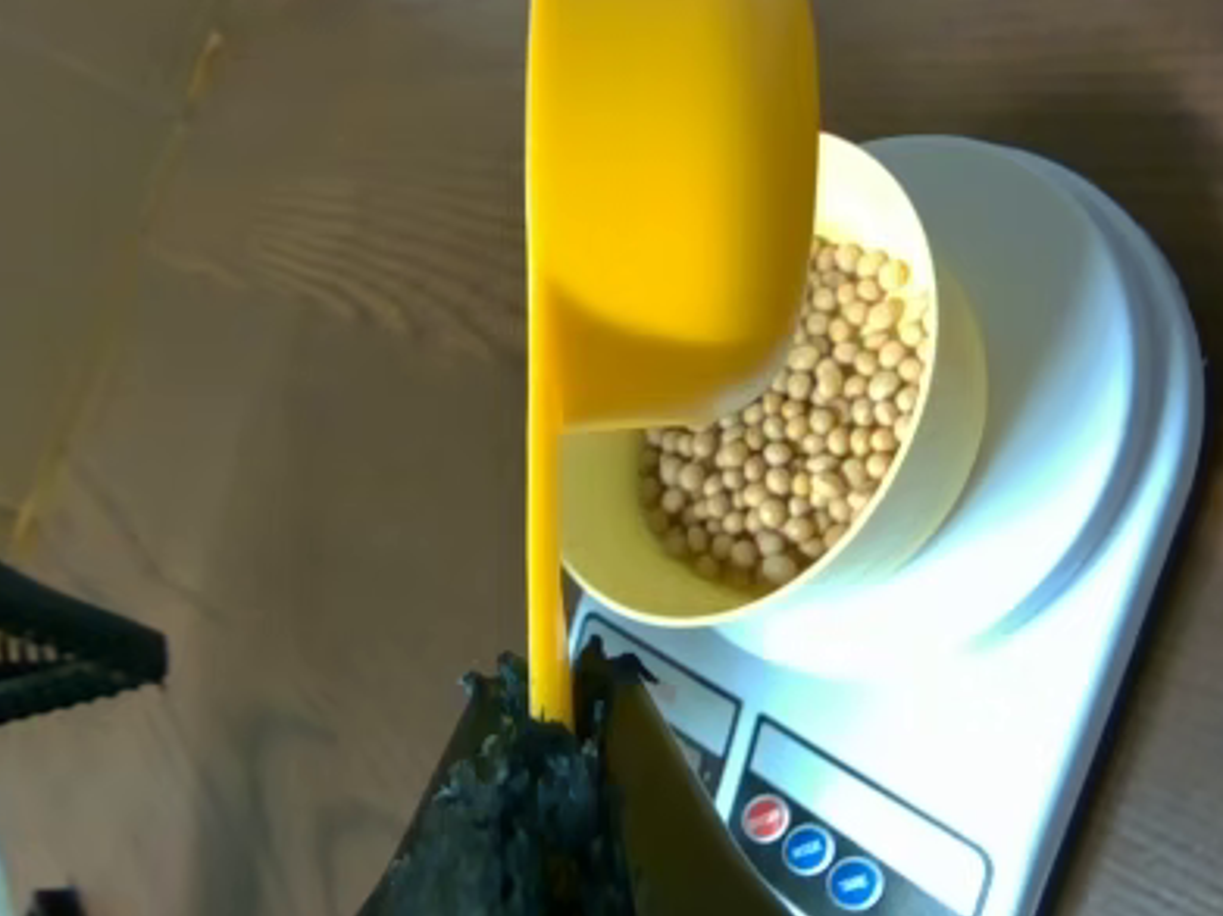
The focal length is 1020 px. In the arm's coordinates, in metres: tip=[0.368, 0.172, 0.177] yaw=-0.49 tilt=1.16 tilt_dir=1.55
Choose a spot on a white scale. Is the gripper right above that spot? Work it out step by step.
White scale: pixel (889, 711)
Where the gripper would land: (1192, 884)
Gap right in the image ≈ -0.048 m
Gap up in the image ≈ 0.038 m
Image right, in the arm's axes = (cos(yaw), sin(yaw)) = (cos(-0.49), sin(-0.49)) = (0.882, -0.471)
Image up, in the arm's axes = (-sin(yaw), cos(yaw)) = (0.471, 0.882)
Move = gap right × image right + gap up × image up = -0.048 × (0.882, -0.471) + 0.038 × (0.471, 0.882) = (-0.024, 0.056) m
Target = tip + move = (0.368, 0.172) + (-0.024, 0.056) = (0.344, 0.228) m
Distance to move = √((-0.024)² + 0.056²) = 0.061 m
Lined up (within 0.02 m)? 0.061 ≥ 0.02, so no
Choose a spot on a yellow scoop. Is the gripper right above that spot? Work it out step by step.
Yellow scoop: pixel (674, 35)
Where the gripper would land: (1192, 884)
Gap right in the image ≈ 0.031 m (measured parallel to the ground, though from here the point appears left of the landing spot)
Gap up in the image ≈ 0.065 m
Image right, in the arm's axes = (cos(yaw), sin(yaw)) = (cos(-0.49), sin(-0.49)) = (0.882, -0.471)
Image up, in the arm's axes = (-sin(yaw), cos(yaw)) = (0.471, 0.882)
Move = gap right × image right + gap up × image up = 0.031 × (0.882, -0.471) + 0.065 × (0.471, 0.882) = (0.058, 0.043) m
Target = tip + move = (0.368, 0.172) + (0.058, 0.043) = (0.426, 0.215) m
Distance to move = √(0.058² + 0.043²) = 0.072 m
Lined up (within 0.02 m)? 0.072 ≥ 0.02, so no
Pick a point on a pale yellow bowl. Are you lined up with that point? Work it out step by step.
Pale yellow bowl: pixel (633, 573)
Where the gripper would land: (1192, 884)
Gap right in the image ≈ -0.084 m
Gap up in the image ≈ 0.070 m
Image right, in the arm's axes = (cos(yaw), sin(yaw)) = (cos(-0.49), sin(-0.49)) = (0.882, -0.471)
Image up, in the arm's axes = (-sin(yaw), cos(yaw)) = (0.471, 0.882)
Move = gap right × image right + gap up × image up = -0.084 × (0.882, -0.471) + 0.070 × (0.471, 0.882) = (-0.041, 0.101) m
Target = tip + move = (0.368, 0.172) + (-0.041, 0.101) = (0.327, 0.273) m
Distance to move = √((-0.041)² + 0.101²) = 0.109 m
Lined up (within 0.02 m)? 0.109 ≥ 0.02, so no
